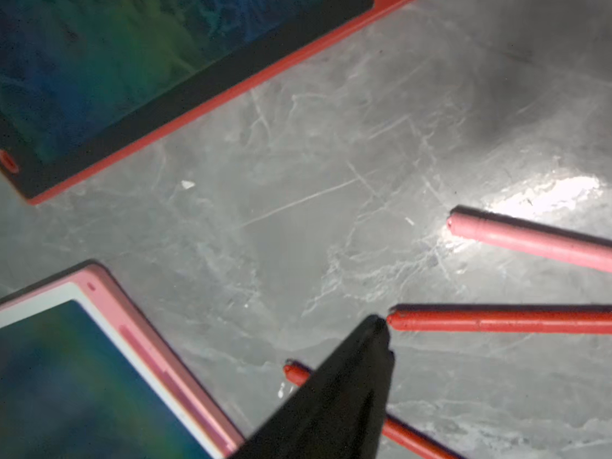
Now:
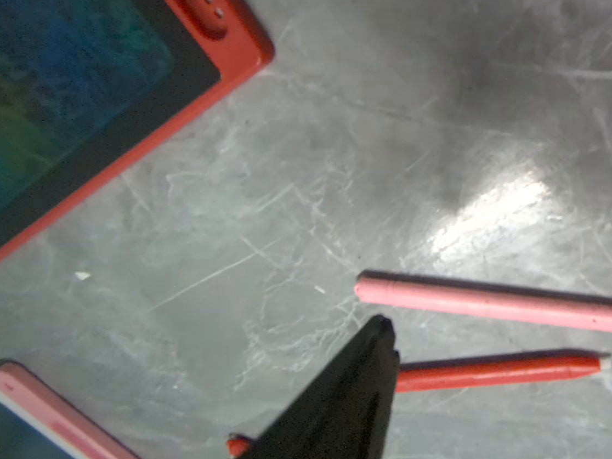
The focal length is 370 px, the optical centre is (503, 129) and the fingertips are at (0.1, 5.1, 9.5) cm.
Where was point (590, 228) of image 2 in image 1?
out of view
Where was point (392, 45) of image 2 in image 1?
out of view
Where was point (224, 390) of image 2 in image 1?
[292, 314]
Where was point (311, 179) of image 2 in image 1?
[427, 112]
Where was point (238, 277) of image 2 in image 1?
[334, 201]
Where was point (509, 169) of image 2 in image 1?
out of view
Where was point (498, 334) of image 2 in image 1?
[572, 284]
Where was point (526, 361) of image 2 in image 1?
[593, 314]
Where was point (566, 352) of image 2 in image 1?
out of view
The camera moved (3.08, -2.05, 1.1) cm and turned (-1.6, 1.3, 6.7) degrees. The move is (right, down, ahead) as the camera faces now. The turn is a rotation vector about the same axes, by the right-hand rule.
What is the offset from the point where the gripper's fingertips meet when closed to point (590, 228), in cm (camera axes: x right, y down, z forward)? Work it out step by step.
In image 1: out of view, so can't triangulate
Depth ≈ 11.1 cm
Right of the camera ≈ 2.6 cm
Down from the camera ≈ 2.8 cm
Offset = (right, down, depth) - fingertips = (2.6, 2.8, 11.1) - (0.1, 5.1, 9.5) = (2.5, -2.3, 1.6) cm
Between the fingers? no
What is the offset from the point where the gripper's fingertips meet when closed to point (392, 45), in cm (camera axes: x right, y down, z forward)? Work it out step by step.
In image 1: out of view, so can't triangulate
Depth ≈ 9.8 cm
Right of the camera = (x - centre x) · depth / focal length = (392 - 503) · 9.8 / 370 = -2.9 cm
Down from the camera = (y - centre y) · depth / focal length = (45 - 129) · 9.8 / 370 = -2.2 cm
Offset = (right, down, depth) - fingertips = (-2.9, -2.2, 9.8) - (0.1, 5.1, 9.5) = (-3.0, -7.3, 0.3) cm
Between the fingers? no
